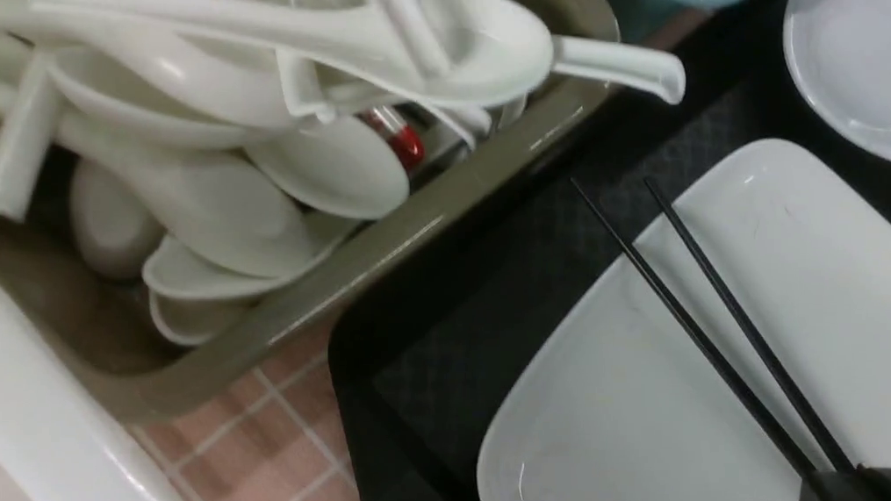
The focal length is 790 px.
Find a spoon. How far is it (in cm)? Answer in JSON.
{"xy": [332, 163], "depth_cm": 28.7}
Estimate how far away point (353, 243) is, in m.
0.25
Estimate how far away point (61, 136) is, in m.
0.26
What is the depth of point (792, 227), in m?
0.38
